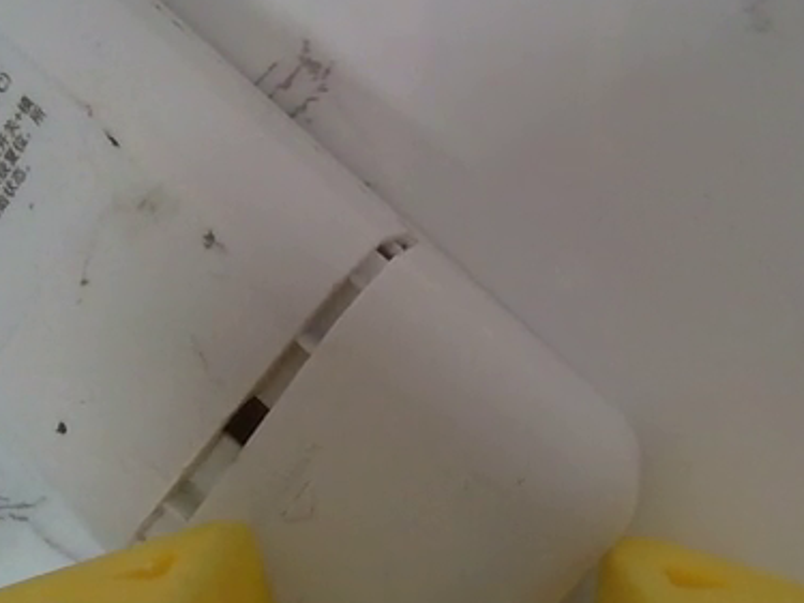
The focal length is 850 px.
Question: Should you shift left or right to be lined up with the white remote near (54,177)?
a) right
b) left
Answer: b

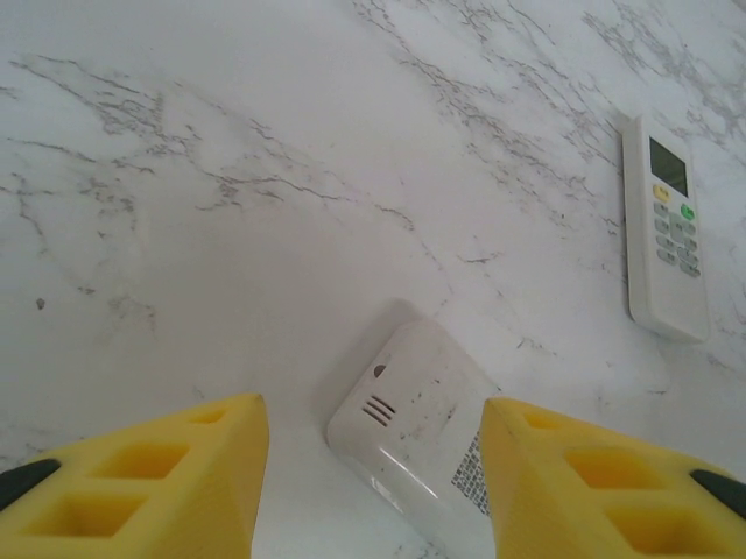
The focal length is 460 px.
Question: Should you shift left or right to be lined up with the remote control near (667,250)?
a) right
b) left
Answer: a

